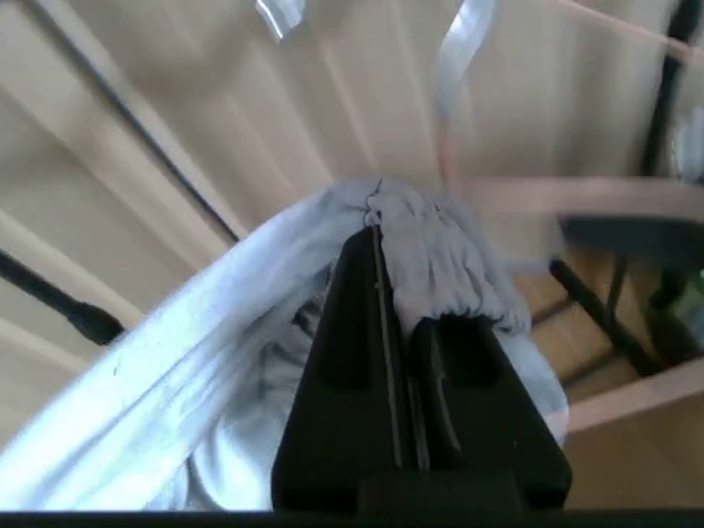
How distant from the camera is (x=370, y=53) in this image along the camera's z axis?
2.265 ft

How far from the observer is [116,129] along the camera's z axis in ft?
2.054

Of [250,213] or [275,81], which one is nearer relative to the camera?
[275,81]

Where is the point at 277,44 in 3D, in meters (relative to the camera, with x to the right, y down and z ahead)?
(-0.098, -0.289, 0.625)

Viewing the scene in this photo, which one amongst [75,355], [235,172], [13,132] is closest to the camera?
[13,132]

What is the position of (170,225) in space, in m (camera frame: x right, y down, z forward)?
(-0.313, -0.067, 0.819)

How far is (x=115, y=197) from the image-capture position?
77.8cm

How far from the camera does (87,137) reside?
0.656m

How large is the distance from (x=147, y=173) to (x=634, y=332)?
106.4 centimetres

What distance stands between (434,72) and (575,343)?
0.741m

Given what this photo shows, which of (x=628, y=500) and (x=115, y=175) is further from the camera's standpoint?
(x=628, y=500)

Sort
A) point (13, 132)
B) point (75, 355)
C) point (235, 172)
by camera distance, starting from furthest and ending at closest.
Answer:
point (75, 355), point (235, 172), point (13, 132)

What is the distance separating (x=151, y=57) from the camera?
0.601 metres

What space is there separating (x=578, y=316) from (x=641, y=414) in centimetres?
25.5

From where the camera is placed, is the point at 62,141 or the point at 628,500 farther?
the point at 628,500

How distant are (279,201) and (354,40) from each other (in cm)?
30.8

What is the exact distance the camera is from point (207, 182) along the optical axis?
28.22 inches

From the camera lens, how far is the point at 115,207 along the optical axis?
781mm

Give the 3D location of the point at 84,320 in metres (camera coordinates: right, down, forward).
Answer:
(-0.278, 0.058, 0.491)

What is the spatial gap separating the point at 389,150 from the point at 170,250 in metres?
0.448

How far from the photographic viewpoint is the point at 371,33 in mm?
660

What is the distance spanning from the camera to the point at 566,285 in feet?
3.899

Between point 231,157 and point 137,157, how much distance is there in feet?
0.462
